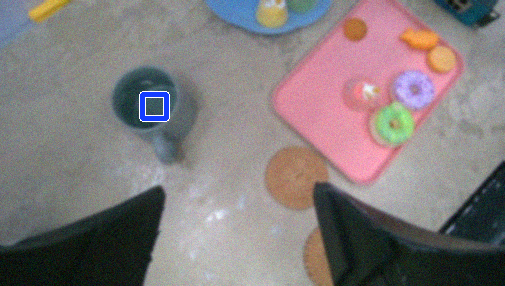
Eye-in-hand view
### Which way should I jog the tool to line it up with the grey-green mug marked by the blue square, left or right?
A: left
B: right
A

